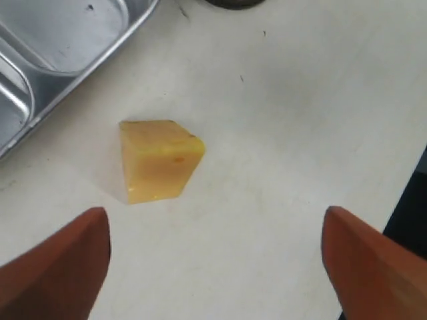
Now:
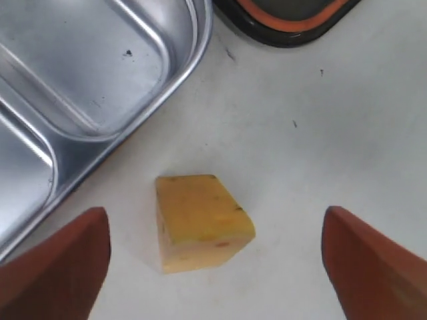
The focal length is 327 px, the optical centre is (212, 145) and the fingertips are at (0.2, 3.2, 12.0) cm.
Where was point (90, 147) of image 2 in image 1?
[61, 80]
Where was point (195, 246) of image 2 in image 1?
[155, 158]
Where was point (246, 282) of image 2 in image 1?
[200, 210]
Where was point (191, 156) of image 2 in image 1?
[150, 104]
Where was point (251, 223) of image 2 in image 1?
[202, 143]
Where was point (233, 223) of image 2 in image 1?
[187, 143]
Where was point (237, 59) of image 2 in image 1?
[190, 17]
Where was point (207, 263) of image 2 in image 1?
[166, 188]
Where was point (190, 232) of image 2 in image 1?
[152, 148]
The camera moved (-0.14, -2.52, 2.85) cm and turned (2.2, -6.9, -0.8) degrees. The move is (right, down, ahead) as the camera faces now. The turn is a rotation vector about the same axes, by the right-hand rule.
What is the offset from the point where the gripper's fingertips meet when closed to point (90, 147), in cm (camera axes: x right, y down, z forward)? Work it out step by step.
Same point in image 1: (61, 80)
Lens distortion: small
With the camera's turn undone = (61, 80) rotated by (-2.2, 6.9, 0.8) degrees = (108, 94)
Parallax in y = 94 − 147 = -53 px
Pixels from centre = 94 − 145 = -51 px
Depth = (focal length × move down − pixels from centre × move ahead) / parallax = (327 × (-2.52) − (-51) × 2.85) / (-53) = (-824.04 − (-145.35)) / (-53) = -678.69 / (-53) = 12.8 cm
Right of the camera = (x − centre x) × depth / focal length = (90 − 212) × 12.8 / 327 = -4.8 cm
Down from the camera = (y − centre y) × depth / focal length = (147 − 145) × 12.8 / 327 = 0.1 cm
Offset = (right, down, depth) − fingertips = (-4.8, 0.1, 12.8) − (0.2, 3.2, 12.0) = (-5.0, -3.1, 0.8) cm
Would closing now pinch that exact spot? no
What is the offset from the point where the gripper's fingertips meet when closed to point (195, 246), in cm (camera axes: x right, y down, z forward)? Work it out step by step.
Same point in image 1: (155, 158)
Lens distortion: small
With the camera's turn undone = (155, 158) rotated by (-2.2, 6.9, 0.8) degrees = (195, 170)
Parallax in y = 170 − 246 = -76 px
Pixels from centre = 170 − 145 = 25 px
Depth = (focal length × move down − pixels from centre × move ahead) / parallax = (327 × (-2.52) − 25 × 2.85) / (-76) = (-824.04 − 71.25) / (-76) = -895.29 / (-76) = 11.8 cm
Right of the camera = (x − centre x) × depth / focal length = (195 − 212) × 11.8 / 327 = -0.6 cm
Down from the camera = (y − centre y) × depth / focal length = (246 − 145) × 11.8 / 327 = 3.6 cm
Offset = (right, down, depth) − fingertips = (-0.6, 3.6, 11.8) − (0.2, 3.2, 12.0) = (-0.8, 0.4, -0.2) cm
Would closing now pinch that exact spot? yes
